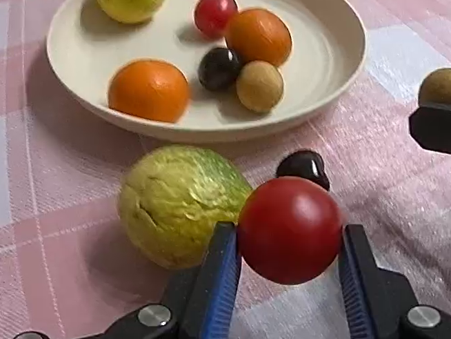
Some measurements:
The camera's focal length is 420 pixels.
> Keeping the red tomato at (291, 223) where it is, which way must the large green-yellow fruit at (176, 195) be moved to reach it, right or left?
Right
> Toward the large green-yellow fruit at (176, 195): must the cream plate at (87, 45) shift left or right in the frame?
Right
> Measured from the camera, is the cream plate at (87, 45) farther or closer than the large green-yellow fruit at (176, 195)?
Farther
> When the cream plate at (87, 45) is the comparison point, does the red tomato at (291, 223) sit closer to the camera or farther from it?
Closer
